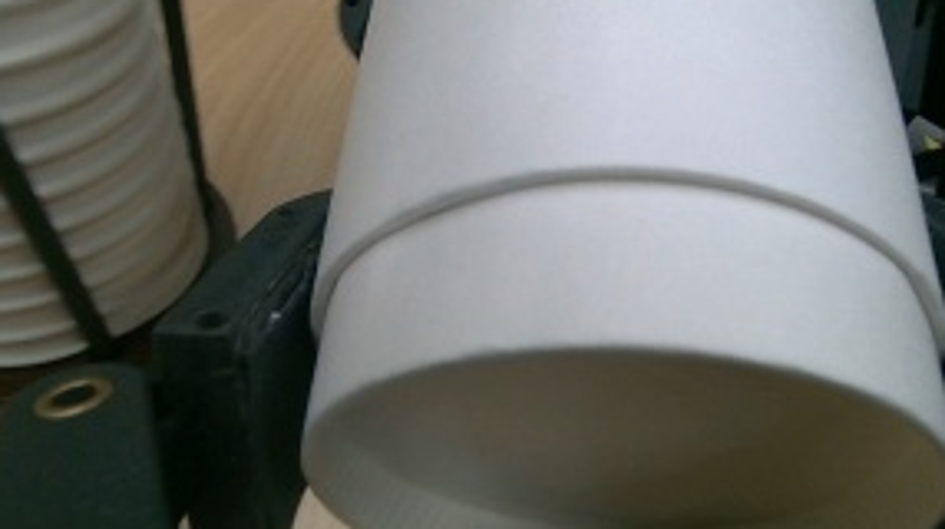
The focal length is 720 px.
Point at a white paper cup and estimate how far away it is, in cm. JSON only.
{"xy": [672, 71], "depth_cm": 6.1}
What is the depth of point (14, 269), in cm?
18.2
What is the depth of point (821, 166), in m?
0.06
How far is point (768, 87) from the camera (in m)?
0.06
